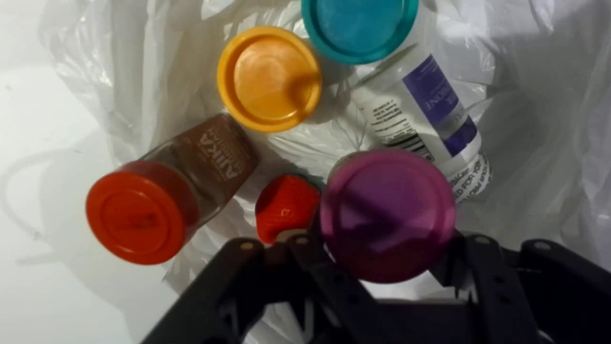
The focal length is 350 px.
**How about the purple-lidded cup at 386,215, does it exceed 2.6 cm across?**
Yes

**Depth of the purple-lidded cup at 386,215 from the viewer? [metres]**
Roughly 0.132 m

